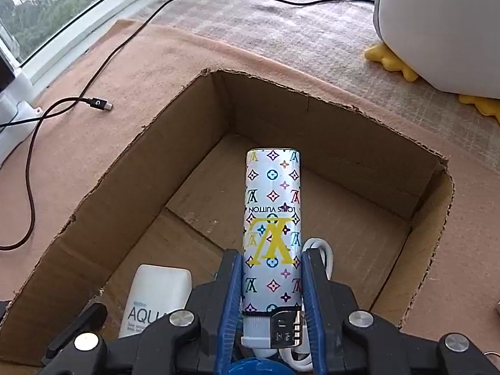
Which vertical edge of the frame is not the closest one to the cardboard box at (376,194), right or left?
Answer: Left.
For someone facing the lens head-on, which arm, right or left, could reach the cardboard box at (376,194) without crossing their body?
Answer: Left.
